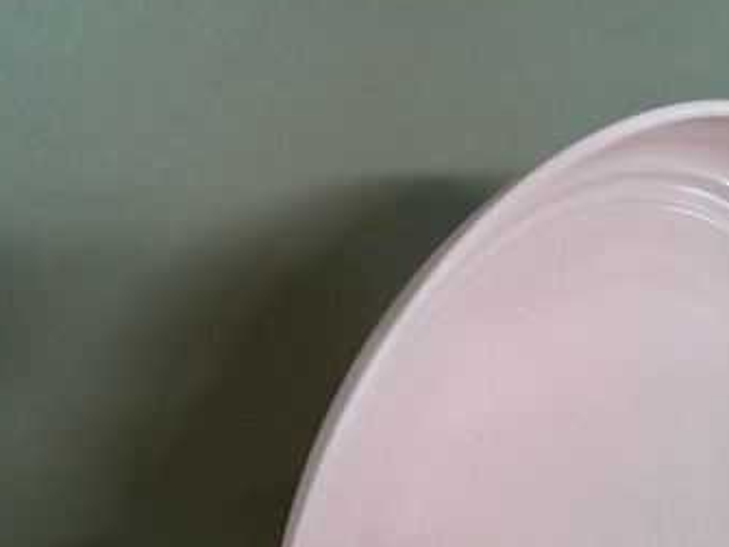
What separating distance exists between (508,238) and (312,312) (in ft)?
0.23

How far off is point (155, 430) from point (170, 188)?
0.195 ft

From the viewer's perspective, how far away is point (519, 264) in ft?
0.57

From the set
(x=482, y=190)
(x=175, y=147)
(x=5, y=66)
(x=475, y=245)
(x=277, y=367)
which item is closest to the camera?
(x=475, y=245)

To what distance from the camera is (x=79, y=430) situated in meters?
0.20

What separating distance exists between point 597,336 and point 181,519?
0.11 meters

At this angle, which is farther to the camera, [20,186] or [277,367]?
[277,367]

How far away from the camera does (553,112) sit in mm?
261

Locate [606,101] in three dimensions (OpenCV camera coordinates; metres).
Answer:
(0.076, -0.054, 0.272)

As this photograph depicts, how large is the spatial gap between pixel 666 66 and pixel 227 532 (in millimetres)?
202

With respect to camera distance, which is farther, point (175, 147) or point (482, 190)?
point (482, 190)

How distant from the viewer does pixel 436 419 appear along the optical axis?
0.17 m

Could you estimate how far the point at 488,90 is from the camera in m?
0.25

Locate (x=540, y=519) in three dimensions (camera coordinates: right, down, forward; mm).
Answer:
(40, 56, 188)

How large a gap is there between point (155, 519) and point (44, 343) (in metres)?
0.05

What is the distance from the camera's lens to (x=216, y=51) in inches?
8.02

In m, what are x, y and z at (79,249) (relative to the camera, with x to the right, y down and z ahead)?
(-0.065, -0.005, 0.192)

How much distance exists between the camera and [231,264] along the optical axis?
0.21 meters

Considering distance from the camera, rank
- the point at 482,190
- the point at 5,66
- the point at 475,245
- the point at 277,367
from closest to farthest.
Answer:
the point at 475,245 < the point at 5,66 < the point at 277,367 < the point at 482,190

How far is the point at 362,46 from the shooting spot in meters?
0.22

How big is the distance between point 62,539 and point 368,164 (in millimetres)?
123

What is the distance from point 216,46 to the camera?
0.667 feet

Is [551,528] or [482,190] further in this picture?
[482,190]
